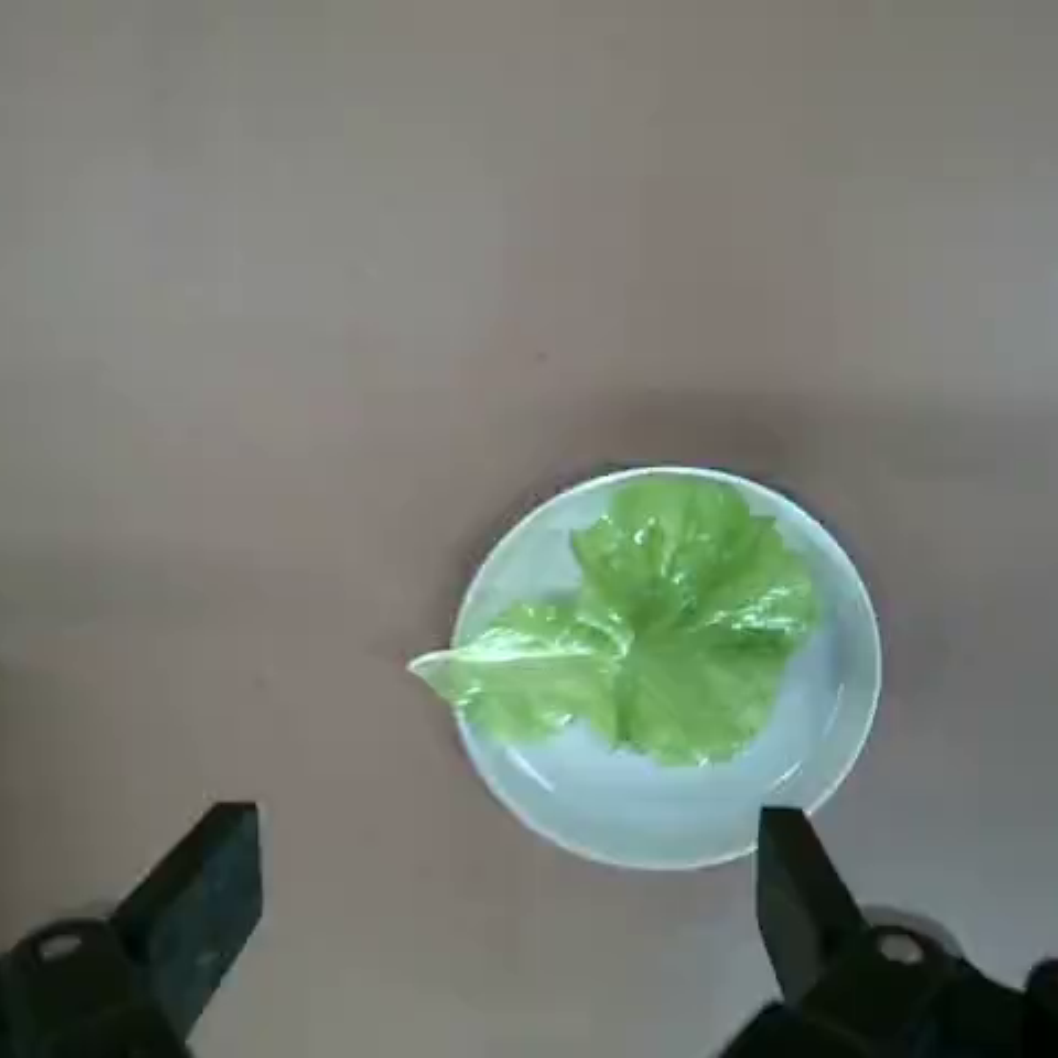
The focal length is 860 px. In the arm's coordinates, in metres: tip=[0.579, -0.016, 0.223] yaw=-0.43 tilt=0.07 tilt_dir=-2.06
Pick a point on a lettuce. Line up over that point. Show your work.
Lettuce: pixel (666, 620)
Going straight down, the gripper lands at: (550, 561)
Offset right in the image ≈ 0.050 m
Offset up in the image ≈ -0.025 m
Image right, in the arm's axes = (cos(yaw), sin(yaw)) = (cos(-0.43), sin(-0.43)) = (0.909, -0.417)
Image up, in the arm's axes = (-sin(yaw), cos(yaw)) = (0.417, 0.909)
Move = offset right × image right + offset up × image up = 0.050 × (0.909, -0.417) + (-0.025) × (0.417, 0.909) = (0.035, -0.044) m
New position = tip + move = (0.579, -0.016) + (0.035, -0.044) = (0.614, -0.060) m
Distance to move = √(0.035² + (-0.044)²) = 0.056 m
Already lined up (within 0.02 m)? 0.056 ≥ 0.02, so no
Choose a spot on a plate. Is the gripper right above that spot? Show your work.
Plate: pixel (666, 818)
Going straight down, the gripper lands at: (550, 561)
Offset right in the image ≈ 0.053 m
Offset up in the image ≈ -0.123 m
Image right, in the arm's axes = (cos(yaw), sin(yaw)) = (cos(-0.43), sin(-0.43)) = (0.909, -0.417)
Image up, in the arm's axes = (-sin(yaw), cos(yaw)) = (0.417, 0.909)
Move = offset right × image right + offset up × image up = 0.053 × (0.909, -0.417) + (-0.123) × (0.417, 0.909) = (-0.003, -0.134) m
New position = tip + move = (0.579, -0.016) + (-0.003, -0.134) = (0.576, -0.150) m
Distance to move = √((-0.003)² + (-0.134)²) = 0.134 m
Lined up (within 0.02 m)? 0.134 ≥ 0.02, so no
